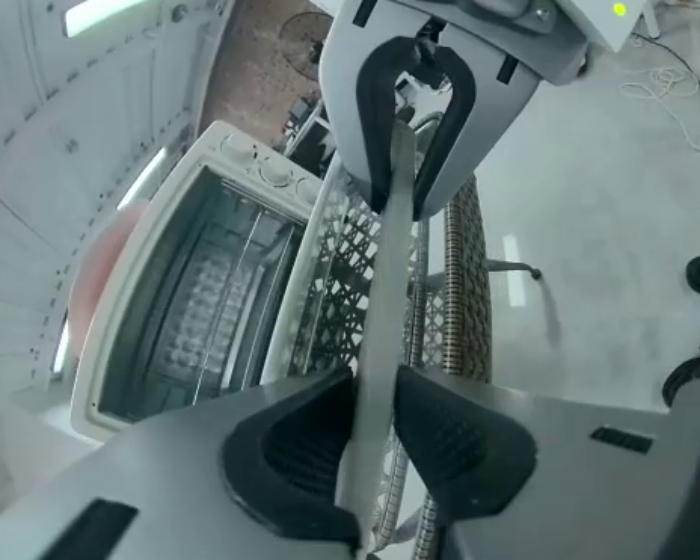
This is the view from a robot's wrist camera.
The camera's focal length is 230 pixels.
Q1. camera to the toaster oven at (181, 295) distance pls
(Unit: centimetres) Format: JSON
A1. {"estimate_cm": 39.8}

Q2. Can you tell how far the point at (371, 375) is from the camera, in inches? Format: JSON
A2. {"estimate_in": 4.2}

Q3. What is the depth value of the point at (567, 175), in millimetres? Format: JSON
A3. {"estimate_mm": 584}

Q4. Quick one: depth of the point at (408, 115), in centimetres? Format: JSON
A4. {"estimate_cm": 183.3}

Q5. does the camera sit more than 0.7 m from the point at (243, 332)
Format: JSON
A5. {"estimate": false}

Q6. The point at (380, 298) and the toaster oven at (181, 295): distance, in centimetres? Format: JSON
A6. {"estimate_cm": 44.5}

